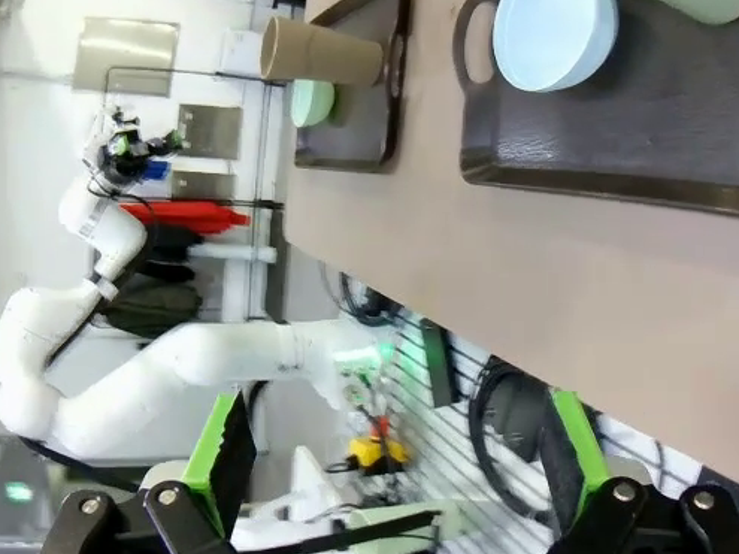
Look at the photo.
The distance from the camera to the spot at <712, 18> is 10.4 inches.
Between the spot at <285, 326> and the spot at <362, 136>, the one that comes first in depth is the spot at <362, 136>.
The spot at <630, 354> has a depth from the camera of 14.2 inches.
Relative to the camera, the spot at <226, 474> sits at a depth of 4.7 inches.
